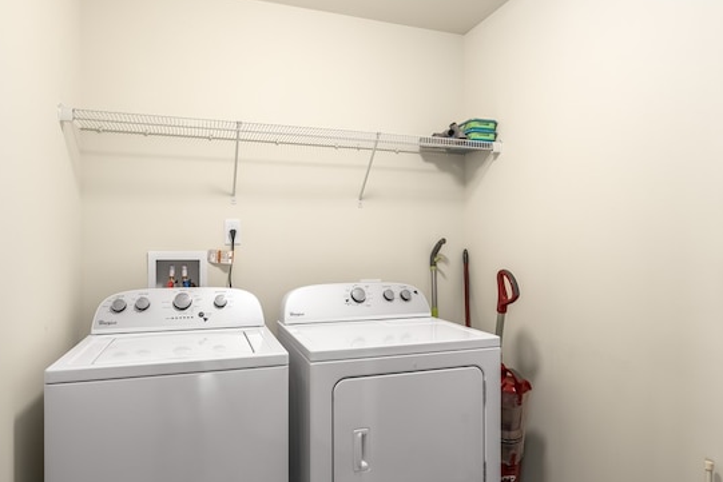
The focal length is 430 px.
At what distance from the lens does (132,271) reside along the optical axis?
2.02 meters

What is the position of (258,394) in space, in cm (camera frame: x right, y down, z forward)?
(-33, 50, 136)

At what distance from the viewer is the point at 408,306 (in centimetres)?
220

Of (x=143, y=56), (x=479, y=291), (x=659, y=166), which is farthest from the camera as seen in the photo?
(x=479, y=291)

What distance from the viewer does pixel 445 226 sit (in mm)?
2609

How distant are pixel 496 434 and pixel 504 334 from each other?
719 millimetres

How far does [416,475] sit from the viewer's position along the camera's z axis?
155 centimetres

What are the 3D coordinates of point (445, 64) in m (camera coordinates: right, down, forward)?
(0.51, -1.08, 2.65)

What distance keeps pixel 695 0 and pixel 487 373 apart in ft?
4.74

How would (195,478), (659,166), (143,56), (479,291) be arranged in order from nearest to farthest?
1. (195,478)
2. (659,166)
3. (143,56)
4. (479,291)

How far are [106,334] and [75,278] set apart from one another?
360mm

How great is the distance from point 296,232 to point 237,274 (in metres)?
0.38

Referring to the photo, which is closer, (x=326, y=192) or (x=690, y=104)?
(x=690, y=104)

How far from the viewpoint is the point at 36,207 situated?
1.40 meters

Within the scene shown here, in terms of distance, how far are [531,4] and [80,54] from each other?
85.1 inches

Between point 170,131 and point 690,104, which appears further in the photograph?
point 170,131

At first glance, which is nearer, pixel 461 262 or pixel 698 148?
pixel 698 148

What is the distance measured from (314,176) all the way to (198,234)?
68 centimetres

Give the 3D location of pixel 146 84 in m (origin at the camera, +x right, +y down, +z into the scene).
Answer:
(-1.05, -0.76, 2.05)

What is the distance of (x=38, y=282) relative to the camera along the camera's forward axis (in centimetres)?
142

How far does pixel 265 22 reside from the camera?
2258 mm

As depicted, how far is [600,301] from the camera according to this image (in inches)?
69.5

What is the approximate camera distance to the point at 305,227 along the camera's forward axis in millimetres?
2305
